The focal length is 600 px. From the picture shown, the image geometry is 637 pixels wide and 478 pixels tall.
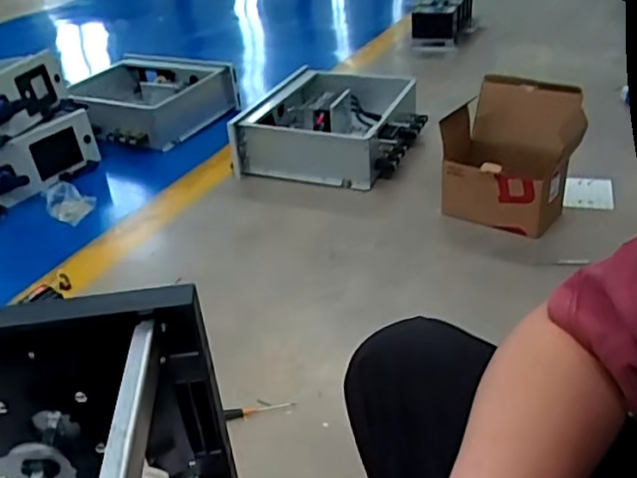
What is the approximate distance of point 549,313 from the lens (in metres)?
0.455

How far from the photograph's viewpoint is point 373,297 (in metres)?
1.407

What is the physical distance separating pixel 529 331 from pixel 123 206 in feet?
5.907

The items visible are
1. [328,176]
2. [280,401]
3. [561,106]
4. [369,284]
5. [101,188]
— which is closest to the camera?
[280,401]

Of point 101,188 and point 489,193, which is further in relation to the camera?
point 101,188

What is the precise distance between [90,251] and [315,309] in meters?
0.649

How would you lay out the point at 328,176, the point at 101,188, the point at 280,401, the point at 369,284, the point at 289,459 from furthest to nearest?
1. the point at 101,188
2. the point at 328,176
3. the point at 369,284
4. the point at 280,401
5. the point at 289,459

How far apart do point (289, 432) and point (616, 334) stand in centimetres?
76.1

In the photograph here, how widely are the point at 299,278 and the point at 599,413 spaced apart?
1.084 meters

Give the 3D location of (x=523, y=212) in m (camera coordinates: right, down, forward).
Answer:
(0.513, -0.065, 1.497)

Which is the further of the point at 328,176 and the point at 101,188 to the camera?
the point at 101,188

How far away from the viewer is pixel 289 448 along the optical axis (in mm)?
1041

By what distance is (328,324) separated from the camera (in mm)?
1338

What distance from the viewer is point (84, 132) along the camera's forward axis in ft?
6.711

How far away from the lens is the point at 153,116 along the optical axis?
2126 millimetres

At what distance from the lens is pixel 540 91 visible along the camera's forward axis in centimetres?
155.7

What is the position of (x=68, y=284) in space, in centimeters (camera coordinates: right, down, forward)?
(-62.0, 11.2, 148.6)

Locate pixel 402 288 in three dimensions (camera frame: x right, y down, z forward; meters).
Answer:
(0.200, 0.117, 1.422)

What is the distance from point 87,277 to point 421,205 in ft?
3.018

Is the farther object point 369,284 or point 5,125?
point 5,125

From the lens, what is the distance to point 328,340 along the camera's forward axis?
129.7 centimetres

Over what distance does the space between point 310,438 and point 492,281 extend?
0.621m

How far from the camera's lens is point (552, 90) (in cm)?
157.4
